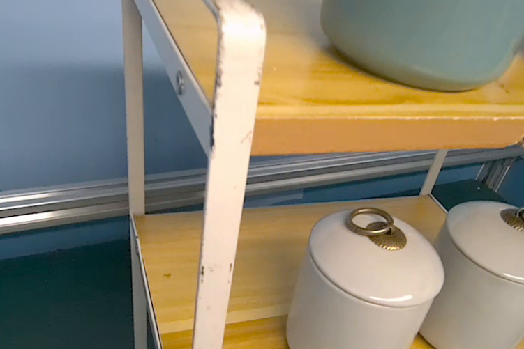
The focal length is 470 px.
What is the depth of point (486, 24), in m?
0.145
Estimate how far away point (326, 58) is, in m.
0.168
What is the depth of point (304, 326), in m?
0.261
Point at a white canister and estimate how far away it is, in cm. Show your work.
Pixel: (370, 278)
Endpoints: (300, 269), (418, 330)
Size in pixels = √((418 - 300)² + (330 - 269)²) = 133 px
Real size ≈ 6.7 cm
Distance = focal length · real size / size in pixels = 470 · 6.7 / 133 = 23.7 cm
